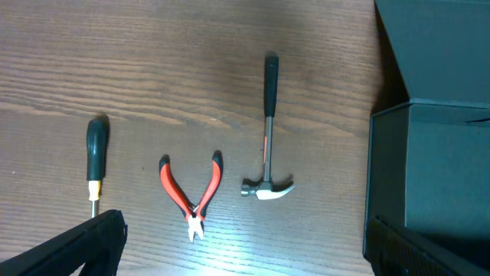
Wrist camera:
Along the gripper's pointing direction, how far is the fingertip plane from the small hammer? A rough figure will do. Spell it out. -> One hundred seventy-six millimetres
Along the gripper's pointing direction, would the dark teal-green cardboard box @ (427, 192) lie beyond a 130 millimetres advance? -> Yes
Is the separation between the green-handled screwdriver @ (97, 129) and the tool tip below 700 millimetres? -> Yes
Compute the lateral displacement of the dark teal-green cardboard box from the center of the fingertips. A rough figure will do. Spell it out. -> Right: two hundred thirty millimetres
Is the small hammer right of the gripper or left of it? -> Right
